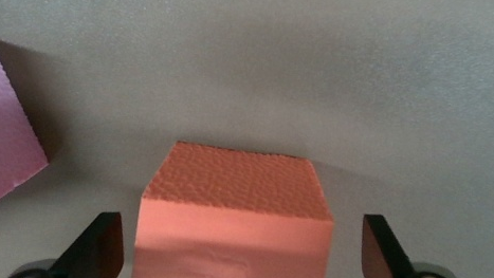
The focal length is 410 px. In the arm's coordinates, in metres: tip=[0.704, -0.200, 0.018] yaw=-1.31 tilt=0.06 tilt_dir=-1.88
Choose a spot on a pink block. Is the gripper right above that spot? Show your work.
Pink block: pixel (235, 225)
Where the gripper would land: (242, 237)
Offset right in the image ≈ -0.001 m
Offset up in the image ≈ 0.024 m
Image right, in the arm's axes = (cos(yaw), sin(yaw)) = (cos(-1.31), sin(-1.31)) = (0.258, -0.966)
Image up, in the arm's axes = (-sin(yaw), cos(yaw)) = (0.966, 0.258)
Move = offset right × image right + offset up × image up = -0.001 × (0.258, -0.966) + 0.024 × (0.966, 0.258) = (0.023, 0.007) m
Target = tip + move = (0.704, -0.200) + (0.023, 0.007) = (0.727, -0.193) m
Distance to move = √(0.023² + 0.007²) = 0.024 m
Lined up (within 0.02 m)? 0.024 ≥ 0.02, so no
